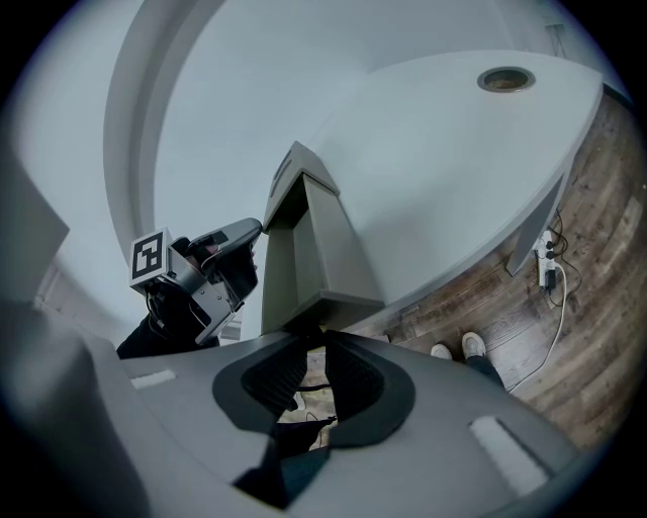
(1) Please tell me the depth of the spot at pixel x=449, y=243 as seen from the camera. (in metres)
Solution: 0.085
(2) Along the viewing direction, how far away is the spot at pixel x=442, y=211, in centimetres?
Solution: 9.3
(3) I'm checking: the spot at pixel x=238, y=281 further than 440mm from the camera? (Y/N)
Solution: N
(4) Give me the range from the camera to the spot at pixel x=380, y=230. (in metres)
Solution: 0.136
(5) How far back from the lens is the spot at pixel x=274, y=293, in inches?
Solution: 6.9
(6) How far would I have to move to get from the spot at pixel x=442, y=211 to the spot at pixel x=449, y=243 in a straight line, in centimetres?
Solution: 2.5
